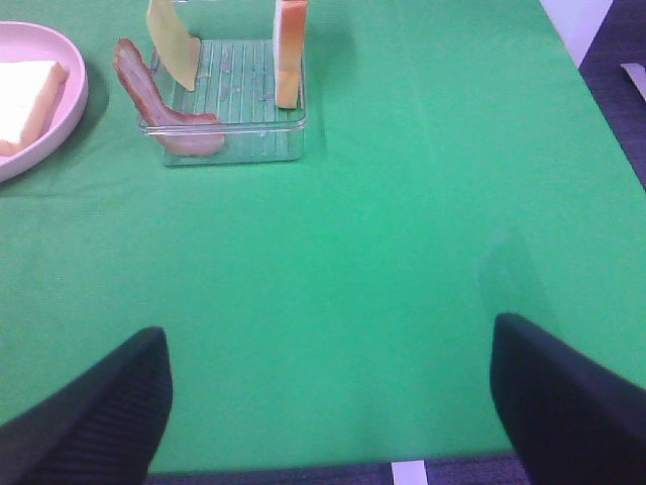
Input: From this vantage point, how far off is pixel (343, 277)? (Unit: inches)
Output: 14.8 inches
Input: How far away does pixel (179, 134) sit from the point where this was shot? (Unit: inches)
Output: 15.8 inches
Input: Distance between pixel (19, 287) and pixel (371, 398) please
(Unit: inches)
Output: 10.4 inches
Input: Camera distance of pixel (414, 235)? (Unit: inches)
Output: 15.7 inches
